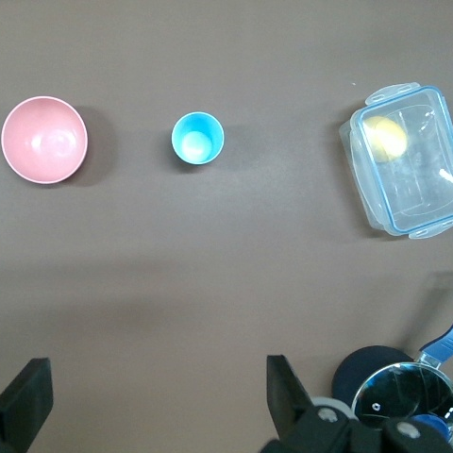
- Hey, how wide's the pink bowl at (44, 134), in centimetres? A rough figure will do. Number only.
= 13
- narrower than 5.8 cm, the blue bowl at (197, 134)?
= No.
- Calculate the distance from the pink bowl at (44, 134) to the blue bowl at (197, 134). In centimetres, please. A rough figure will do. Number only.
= 25
